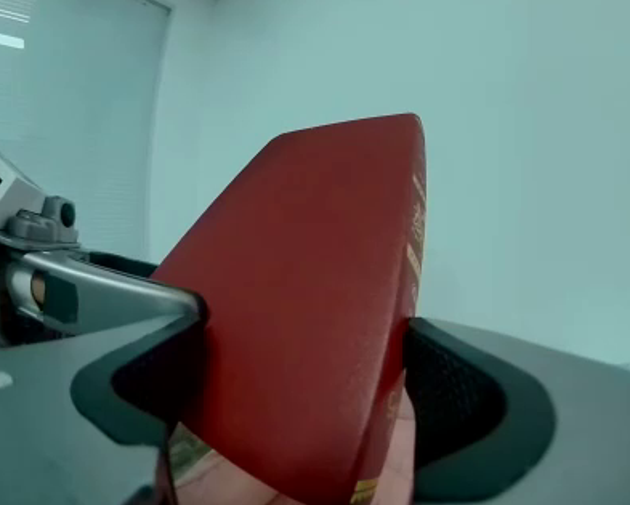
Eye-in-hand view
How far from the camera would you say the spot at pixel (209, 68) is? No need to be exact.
102 cm
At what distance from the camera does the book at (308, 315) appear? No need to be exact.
10 cm
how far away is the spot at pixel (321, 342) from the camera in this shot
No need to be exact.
9 cm
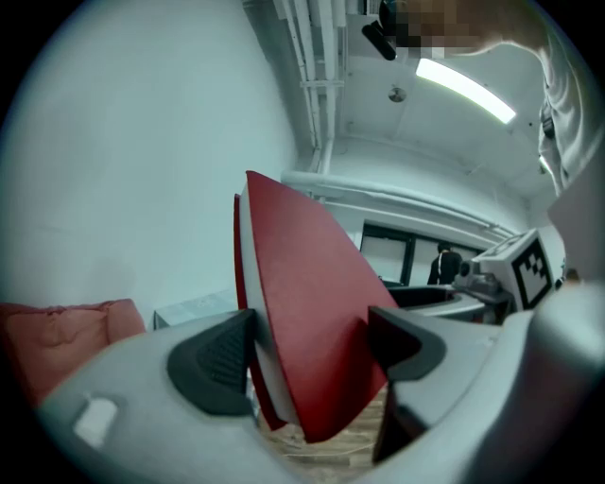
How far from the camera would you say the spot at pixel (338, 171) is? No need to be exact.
175 cm
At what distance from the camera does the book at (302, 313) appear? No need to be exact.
7 cm
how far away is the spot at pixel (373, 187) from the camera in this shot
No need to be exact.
136 cm
